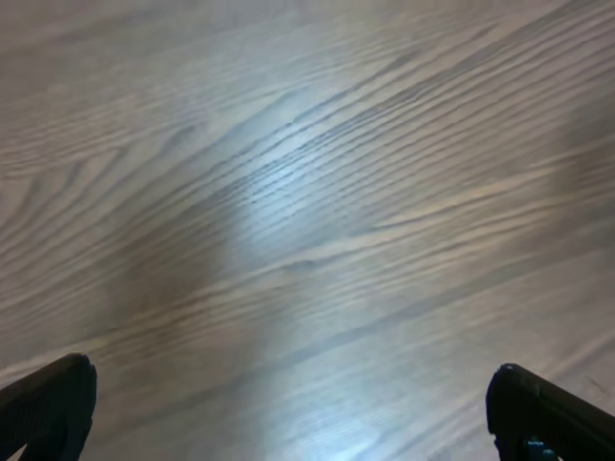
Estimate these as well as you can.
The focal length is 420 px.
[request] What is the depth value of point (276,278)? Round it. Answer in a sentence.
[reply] The depth is 13 inches.
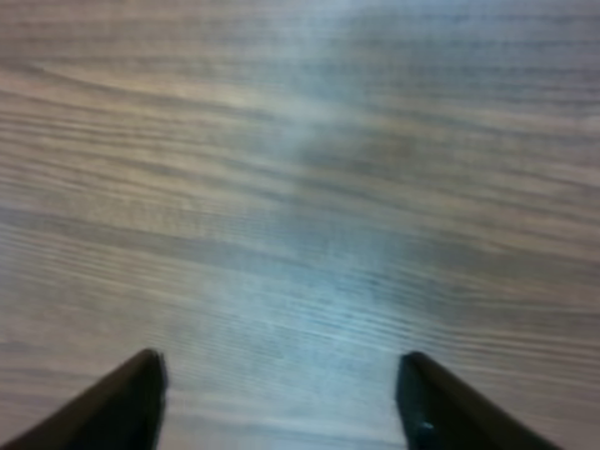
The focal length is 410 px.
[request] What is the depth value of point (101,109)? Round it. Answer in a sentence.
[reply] The depth is 7 inches.
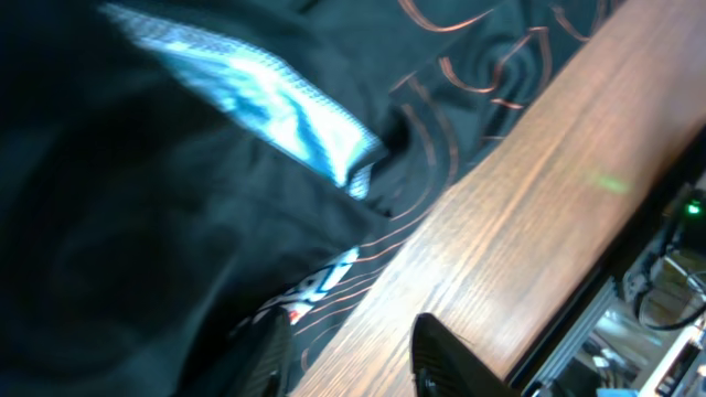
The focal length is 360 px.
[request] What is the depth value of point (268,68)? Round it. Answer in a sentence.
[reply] The depth is 4 inches.
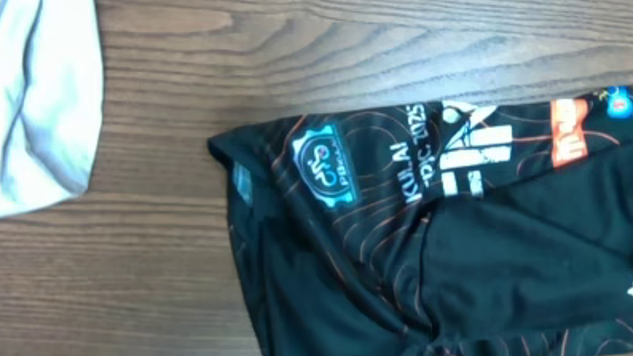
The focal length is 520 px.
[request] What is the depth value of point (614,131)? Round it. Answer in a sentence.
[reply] The depth is 13 inches.
